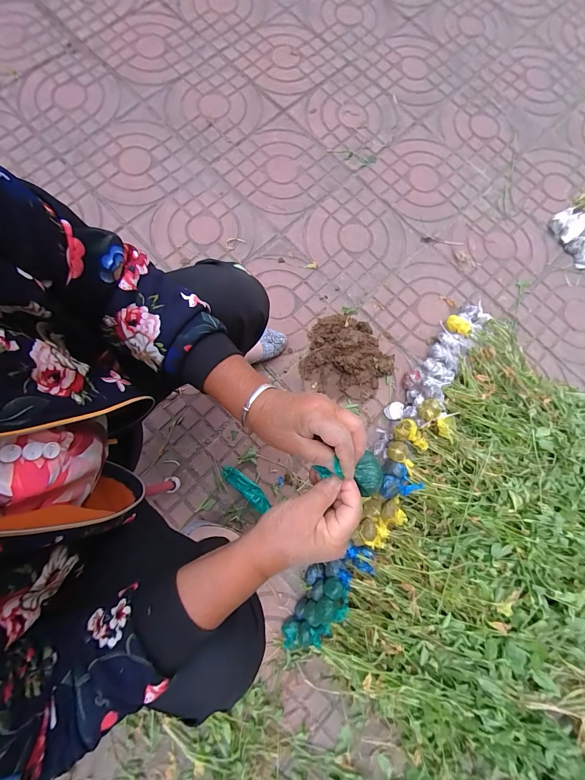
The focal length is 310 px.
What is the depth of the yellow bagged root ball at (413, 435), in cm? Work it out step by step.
Edges: (393, 429), (428, 445)
True span ≈ 8.9 cm
Span in pixels = sqrt((428 - 393)^2 + (445 - 429)^2) = 38 px
Distance from the camera = focal length * true span / span in pixels = 310 * 8.9 / 38 = 72.6 cm
